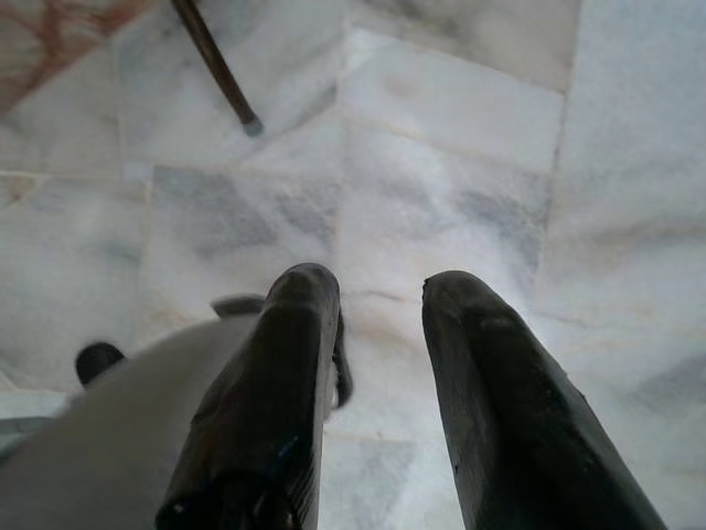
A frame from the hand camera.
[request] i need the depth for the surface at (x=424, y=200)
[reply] 62cm
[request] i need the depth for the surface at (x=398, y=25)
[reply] 61cm
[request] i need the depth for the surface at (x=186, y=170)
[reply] 63cm
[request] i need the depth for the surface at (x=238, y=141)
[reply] 62cm
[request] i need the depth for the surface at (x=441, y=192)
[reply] 62cm
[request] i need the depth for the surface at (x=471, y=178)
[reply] 62cm
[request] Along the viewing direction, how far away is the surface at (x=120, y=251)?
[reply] 63cm
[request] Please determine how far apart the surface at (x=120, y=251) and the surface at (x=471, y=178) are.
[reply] 51cm
